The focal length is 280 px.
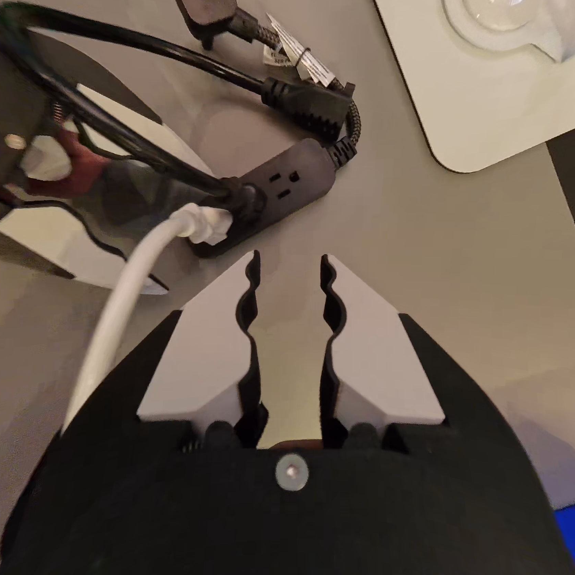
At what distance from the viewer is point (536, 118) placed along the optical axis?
0.675 ft

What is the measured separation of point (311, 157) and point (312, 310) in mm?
117

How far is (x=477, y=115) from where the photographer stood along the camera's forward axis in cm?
20.7

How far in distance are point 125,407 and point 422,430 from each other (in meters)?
0.07

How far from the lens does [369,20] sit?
20.4 centimetres

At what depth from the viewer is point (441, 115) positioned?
207 mm

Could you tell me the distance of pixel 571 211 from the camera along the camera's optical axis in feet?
0.71

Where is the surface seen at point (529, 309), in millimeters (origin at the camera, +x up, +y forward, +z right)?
(-18, 225, 199)

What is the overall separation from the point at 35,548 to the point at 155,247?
0.09 m

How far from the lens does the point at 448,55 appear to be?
202 mm

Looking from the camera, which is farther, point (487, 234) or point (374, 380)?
point (487, 234)

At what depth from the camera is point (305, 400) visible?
0.780ft

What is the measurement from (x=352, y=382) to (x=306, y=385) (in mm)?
176

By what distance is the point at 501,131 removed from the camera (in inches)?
8.17

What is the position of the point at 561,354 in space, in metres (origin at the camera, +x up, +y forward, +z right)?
(-0.056, 0.228, 0.228)

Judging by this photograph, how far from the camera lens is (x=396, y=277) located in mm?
225

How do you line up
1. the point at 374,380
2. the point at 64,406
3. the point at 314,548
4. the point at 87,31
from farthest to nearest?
the point at 64,406, the point at 87,31, the point at 374,380, the point at 314,548

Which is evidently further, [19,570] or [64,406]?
[64,406]

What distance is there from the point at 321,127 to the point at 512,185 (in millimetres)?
159

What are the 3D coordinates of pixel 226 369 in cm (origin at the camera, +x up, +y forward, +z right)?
(-2.2, 7.4, -1.6)

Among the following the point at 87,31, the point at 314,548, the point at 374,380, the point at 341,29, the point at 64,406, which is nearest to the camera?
the point at 314,548

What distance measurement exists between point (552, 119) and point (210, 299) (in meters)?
0.28
